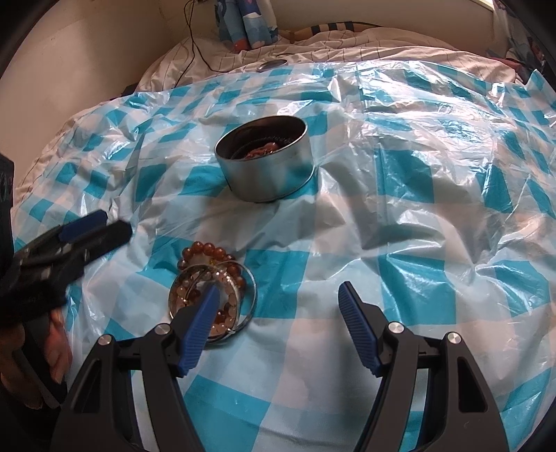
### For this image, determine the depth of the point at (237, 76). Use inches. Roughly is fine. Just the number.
20

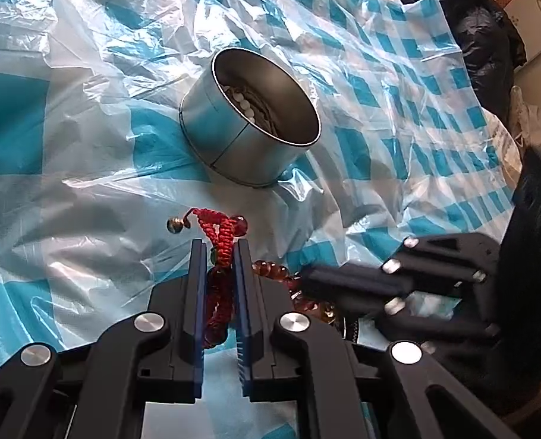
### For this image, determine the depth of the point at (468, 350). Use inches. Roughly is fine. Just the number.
6

